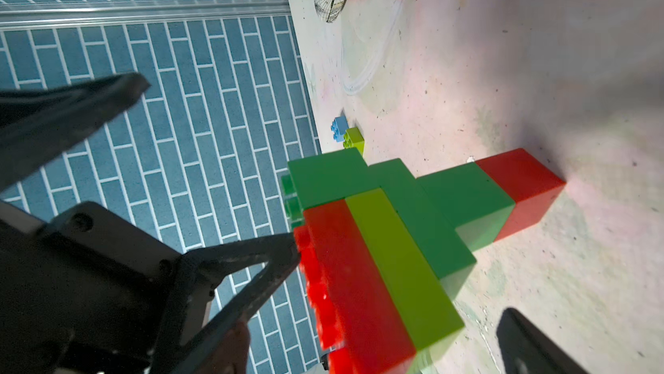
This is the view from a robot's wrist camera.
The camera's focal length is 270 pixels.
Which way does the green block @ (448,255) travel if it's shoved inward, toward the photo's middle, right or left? left
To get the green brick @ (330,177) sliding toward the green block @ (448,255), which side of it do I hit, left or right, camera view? left
